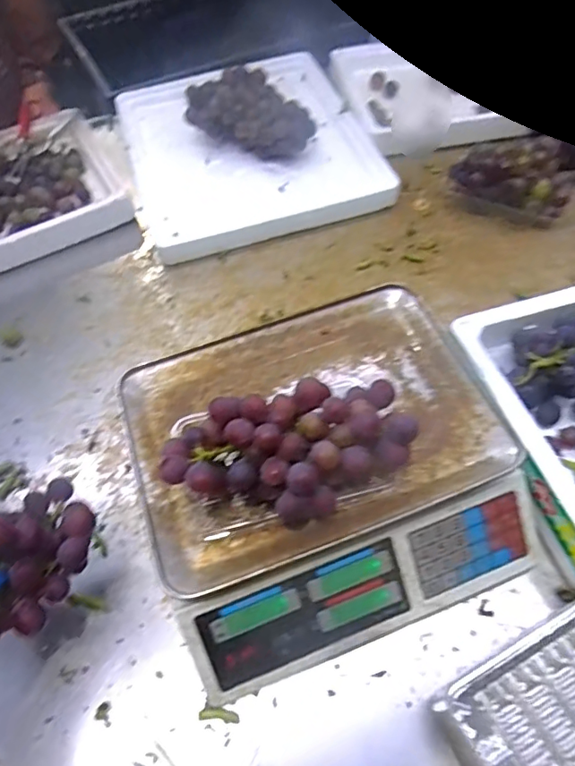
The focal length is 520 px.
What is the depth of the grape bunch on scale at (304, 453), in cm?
43.5
